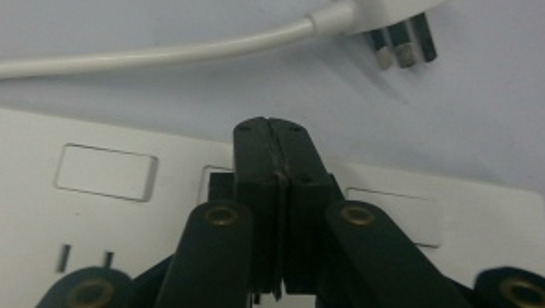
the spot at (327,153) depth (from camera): 15.4 centimeters
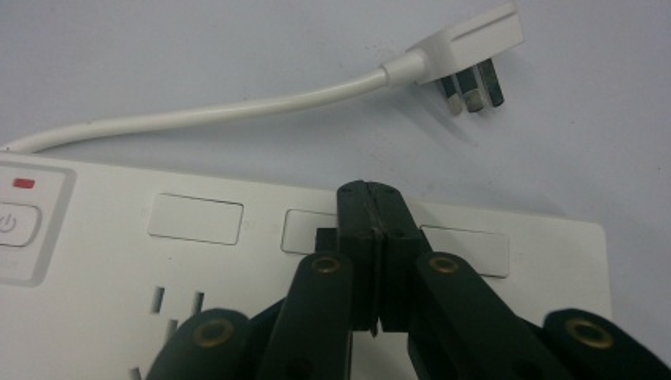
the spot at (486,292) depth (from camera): 6.2 centimeters
